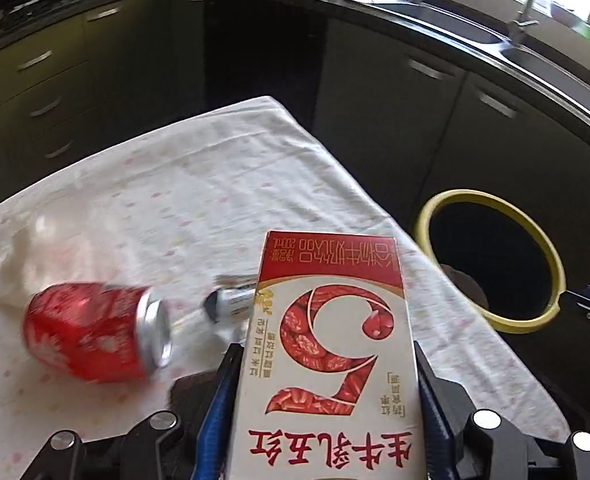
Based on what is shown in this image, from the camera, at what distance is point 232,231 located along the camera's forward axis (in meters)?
0.336

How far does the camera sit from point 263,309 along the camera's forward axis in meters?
0.106

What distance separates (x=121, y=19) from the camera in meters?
1.105

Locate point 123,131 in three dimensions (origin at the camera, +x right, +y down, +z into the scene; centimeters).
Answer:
(-80.9, -52.1, 146.9)

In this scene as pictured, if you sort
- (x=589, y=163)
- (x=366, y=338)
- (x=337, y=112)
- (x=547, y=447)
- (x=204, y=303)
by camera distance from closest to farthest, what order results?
(x=547, y=447), (x=366, y=338), (x=204, y=303), (x=589, y=163), (x=337, y=112)

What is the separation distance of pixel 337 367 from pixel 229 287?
0.179 metres

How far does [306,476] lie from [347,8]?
3.089ft

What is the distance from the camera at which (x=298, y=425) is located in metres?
0.082

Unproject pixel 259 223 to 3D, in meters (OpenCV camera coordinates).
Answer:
(-0.035, -0.016, 0.344)

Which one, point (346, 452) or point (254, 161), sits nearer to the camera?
point (346, 452)

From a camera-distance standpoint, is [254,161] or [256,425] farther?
[254,161]

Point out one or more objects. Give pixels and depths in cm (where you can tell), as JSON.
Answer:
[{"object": "white cloth", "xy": [13, 273]}, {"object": "table", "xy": [185, 209], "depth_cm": 35.0}, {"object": "yellow-rimmed bin", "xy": [491, 262], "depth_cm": 52.4}, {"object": "dented red can", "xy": [98, 339], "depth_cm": 19.6}]

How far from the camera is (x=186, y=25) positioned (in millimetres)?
1230

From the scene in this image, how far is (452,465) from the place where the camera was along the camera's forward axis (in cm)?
6.0

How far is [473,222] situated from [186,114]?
151.8 cm

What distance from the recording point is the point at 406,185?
3.086 feet

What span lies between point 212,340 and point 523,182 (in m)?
0.738

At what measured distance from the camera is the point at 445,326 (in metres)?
0.283
